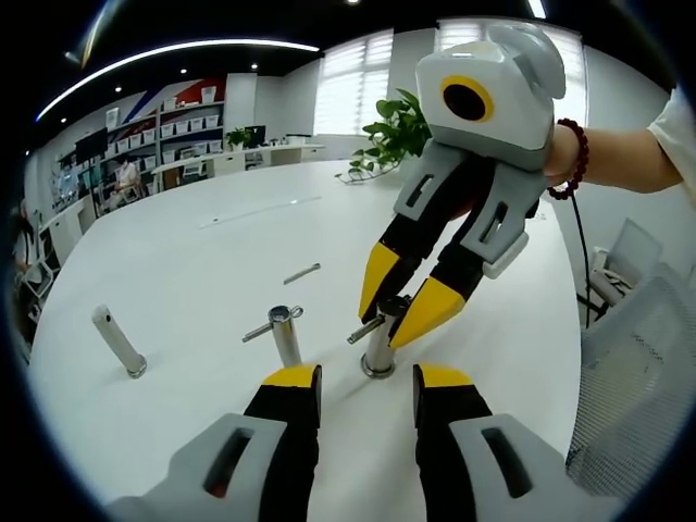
depth reading for the surface at x=467, y=281 (inches): 4.3
the surface at x=420, y=207 z distance from camera (inches): 5.1
the surface at x=378, y=298 range from camera (inches): 5.3
depth order the surface at x=191, y=358 vs the surface at x=430, y=383 - farther: surface at x=191, y=358
the surface at x=286, y=378/the surface at x=343, y=119 farther from lens: surface at x=343, y=119
spatial distance the surface at x=343, y=119 to the surface at x=467, y=281 (inches): 149.8
d(the surface at x=286, y=378, the surface at x=420, y=207) (inches): 4.5
